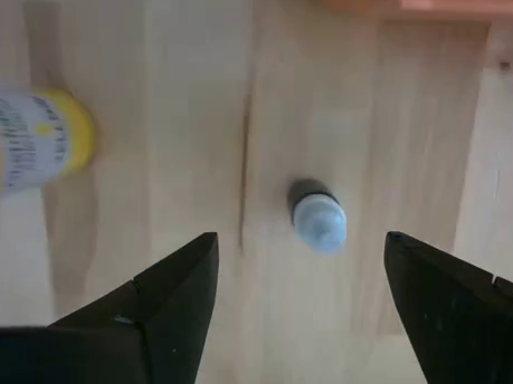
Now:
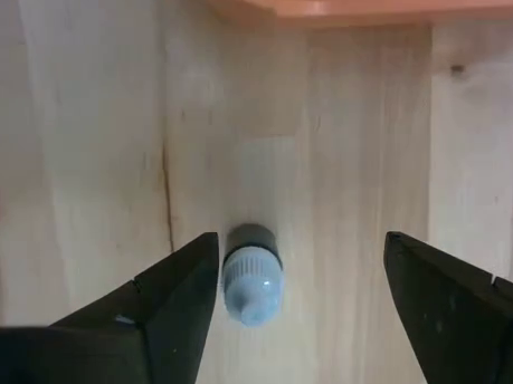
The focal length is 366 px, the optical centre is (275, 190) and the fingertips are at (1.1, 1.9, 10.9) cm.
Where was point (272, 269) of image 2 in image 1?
[339, 211]
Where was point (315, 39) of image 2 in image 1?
[385, 27]
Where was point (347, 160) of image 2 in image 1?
[400, 133]
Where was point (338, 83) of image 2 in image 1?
[403, 66]
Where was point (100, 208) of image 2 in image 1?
[186, 154]
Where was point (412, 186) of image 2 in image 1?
[453, 162]
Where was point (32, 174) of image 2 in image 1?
[135, 119]
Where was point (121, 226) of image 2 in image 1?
[202, 172]
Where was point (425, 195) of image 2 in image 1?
[462, 172]
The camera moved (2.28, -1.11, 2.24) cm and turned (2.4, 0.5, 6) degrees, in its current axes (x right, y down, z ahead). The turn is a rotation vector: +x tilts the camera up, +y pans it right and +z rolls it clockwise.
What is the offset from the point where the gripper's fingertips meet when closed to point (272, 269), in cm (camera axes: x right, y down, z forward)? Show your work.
Same point in image 1: (339, 211)
Lens distortion: small
Without the rotation = (339, 211) rotated by (-2.4, -0.5, -6) degrees = (339, 220)
Parallax in x = 339 - 272 = 67 px
Pixels from centre = 339 - 275 = 64 px
Depth = (focal length * move right - pixels from centre * move ahead) / parallax = (366 * 2.28 - 64 * 2.24) / 67 = (834.48 - 143.36) / 67 = 691.12 / 67 = 10.3 cm
Right of the camera = (x - centre x) * depth / focal length = (272 - 275) * 10.3 / 366 = -0.1 cm
Down from the camera = (y - centre y) * depth / focal length = (269 - 190) * 10.3 / 366 = 2.2 cm
From the fingertips = (right, down, depth) - fingertips = (-0.1, 2.2, 10.3) - (1.1, 1.9, 10.9) = (-1.2, 0.3, -0.6) cm
Would the fingertips close on that exact spot? yes
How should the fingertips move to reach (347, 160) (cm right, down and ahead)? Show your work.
Same point in image 1: (400, 133)
Lens distortion: small
Without the rotation = (400, 133) rotated by (-2.4, -0.5, -6) degrees = (390, 136)
Parallax in x = 390 - 347 = 43 px
Pixels from centre = 390 - 275 = 115 px
Depth = (focal length * move right - pixels from centre * move ahead) / parallax = (366 * 2.28 - 115 * 2.24) / 43 = (834.48 - 257.6) / 43 = 576.88 / 43 = 13.4 cm
Right of the camera = (x - centre x) * depth / focal length = (347 - 275) * 13.4 / 366 = 2.6 cm
Down from the camera = (y - centre y) * depth / focal length = (160 - 190) * 13.4 / 366 = -1.1 cm
From the fingertips = (right, down, depth) - fingertips = (2.6, -1.1, 13.4) - (1.1, 1.9, 10.9) = (1.5, -3.0, 2.5) cm
Would the fingertips close on that exact spot? no
